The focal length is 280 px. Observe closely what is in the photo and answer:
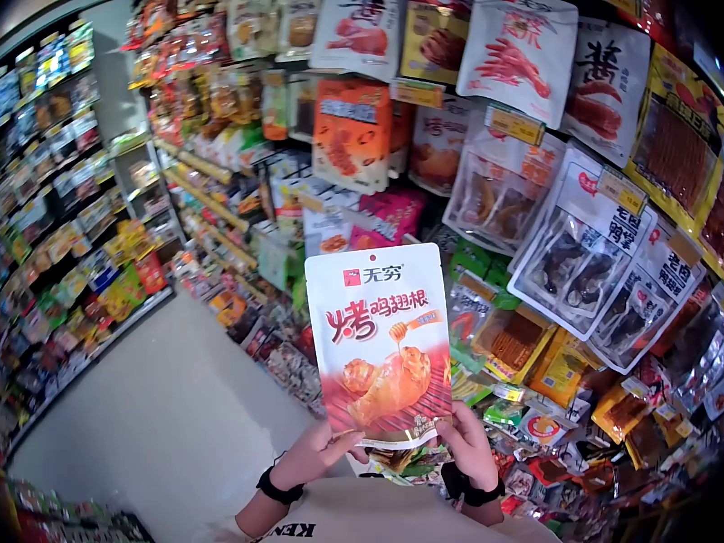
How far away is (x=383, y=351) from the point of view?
0.305 m

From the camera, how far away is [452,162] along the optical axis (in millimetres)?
592

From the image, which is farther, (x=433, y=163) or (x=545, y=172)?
(x=433, y=163)

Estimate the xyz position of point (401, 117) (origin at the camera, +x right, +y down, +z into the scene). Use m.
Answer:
(0.098, -0.363, 0.581)

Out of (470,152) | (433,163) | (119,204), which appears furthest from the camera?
(119,204)

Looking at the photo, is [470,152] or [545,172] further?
[470,152]

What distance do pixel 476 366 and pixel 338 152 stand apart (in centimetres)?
59.8

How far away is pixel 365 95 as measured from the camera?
1.563ft

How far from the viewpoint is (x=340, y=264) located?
1.112ft

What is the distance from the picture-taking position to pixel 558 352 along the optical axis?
21.55 inches

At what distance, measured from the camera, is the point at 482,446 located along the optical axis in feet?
0.880

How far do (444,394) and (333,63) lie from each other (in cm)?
55.2

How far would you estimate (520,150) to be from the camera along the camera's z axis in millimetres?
400

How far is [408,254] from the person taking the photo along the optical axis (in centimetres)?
34.6

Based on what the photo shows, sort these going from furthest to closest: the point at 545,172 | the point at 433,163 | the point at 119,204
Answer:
the point at 119,204
the point at 433,163
the point at 545,172

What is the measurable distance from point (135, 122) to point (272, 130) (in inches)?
48.56

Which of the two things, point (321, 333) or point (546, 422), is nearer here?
point (321, 333)

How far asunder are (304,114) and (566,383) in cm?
98.7

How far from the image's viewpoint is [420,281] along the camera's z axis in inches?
13.49

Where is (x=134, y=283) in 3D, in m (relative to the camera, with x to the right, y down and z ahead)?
(-1.613, 0.097, 1.489)

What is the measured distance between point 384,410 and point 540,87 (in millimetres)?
480

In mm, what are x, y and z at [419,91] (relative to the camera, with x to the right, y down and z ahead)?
(94, -279, 362)

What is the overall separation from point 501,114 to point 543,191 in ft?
0.630
